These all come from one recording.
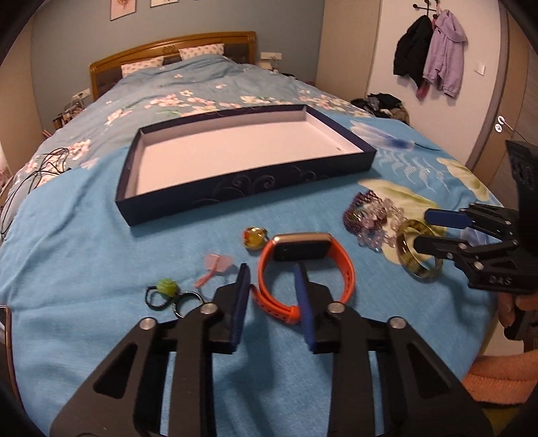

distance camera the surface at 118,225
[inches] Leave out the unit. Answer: 6.4
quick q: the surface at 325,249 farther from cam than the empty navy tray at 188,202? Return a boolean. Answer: False
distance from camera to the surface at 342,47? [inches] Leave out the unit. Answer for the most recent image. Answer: 63.0
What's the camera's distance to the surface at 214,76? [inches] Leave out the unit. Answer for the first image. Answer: 50.1
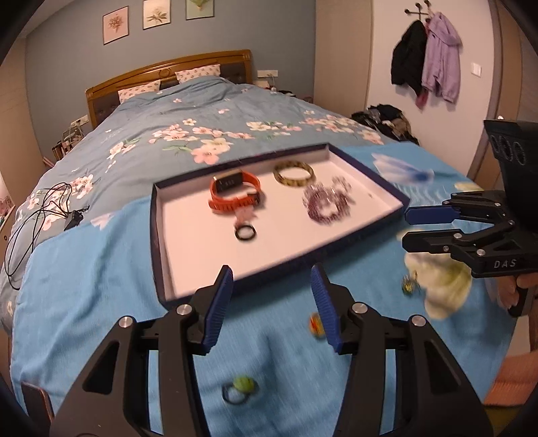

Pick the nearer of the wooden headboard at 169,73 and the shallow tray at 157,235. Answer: shallow tray
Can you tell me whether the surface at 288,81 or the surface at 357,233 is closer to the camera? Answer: surface at 357,233
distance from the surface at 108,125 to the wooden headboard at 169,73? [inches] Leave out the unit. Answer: 34.8
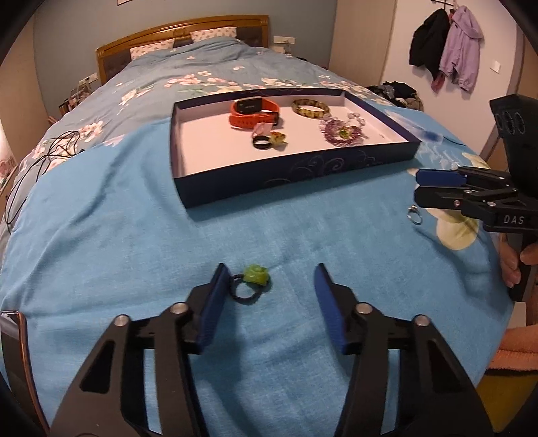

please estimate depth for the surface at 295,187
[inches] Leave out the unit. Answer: 7.1
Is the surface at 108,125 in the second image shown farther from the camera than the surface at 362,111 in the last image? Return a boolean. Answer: True
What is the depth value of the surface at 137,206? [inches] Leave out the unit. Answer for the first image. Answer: 6.1
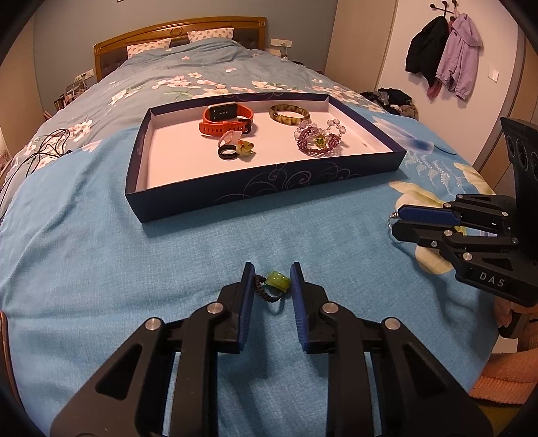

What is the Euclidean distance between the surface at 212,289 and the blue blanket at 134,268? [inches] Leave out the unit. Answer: 2.3
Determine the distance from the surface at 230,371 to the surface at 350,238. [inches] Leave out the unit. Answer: 5.0
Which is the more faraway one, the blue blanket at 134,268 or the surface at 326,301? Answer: blue blanket at 134,268
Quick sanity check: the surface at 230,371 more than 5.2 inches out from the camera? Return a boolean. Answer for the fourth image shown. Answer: False
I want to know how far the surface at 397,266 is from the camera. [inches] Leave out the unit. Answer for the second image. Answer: 7.5
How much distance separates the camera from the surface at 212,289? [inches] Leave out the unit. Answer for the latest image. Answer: 4.7
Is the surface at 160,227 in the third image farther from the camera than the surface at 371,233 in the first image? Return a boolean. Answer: False
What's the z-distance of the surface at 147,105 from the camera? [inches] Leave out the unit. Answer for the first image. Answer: 21.2
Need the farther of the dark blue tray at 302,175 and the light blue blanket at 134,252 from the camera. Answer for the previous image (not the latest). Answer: dark blue tray
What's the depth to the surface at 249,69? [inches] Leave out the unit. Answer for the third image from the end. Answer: 70.9
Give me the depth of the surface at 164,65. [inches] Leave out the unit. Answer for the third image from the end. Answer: 56.3
